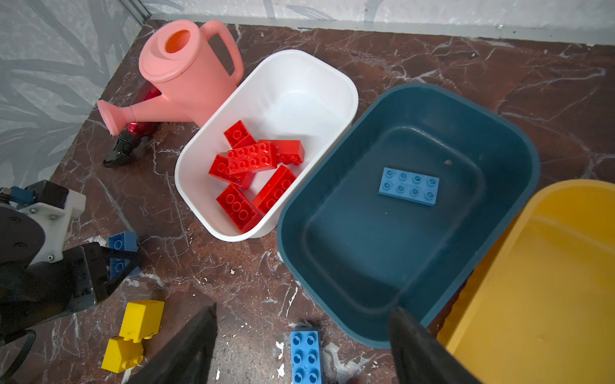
> Would turning the camera left swing it away from or toward the blue studded rectangular brick at (415, 187)?
away from
> Which direction, right or left in the image, do you nudge the blue studded rectangular brick at (415, 187) to move it nearer the yellow brick at (144, 312)?
left
> If you trim the photo inward from its right edge, which gets cut off first, the blue lego at (304, 339) or the yellow brick at (144, 312)?
the blue lego
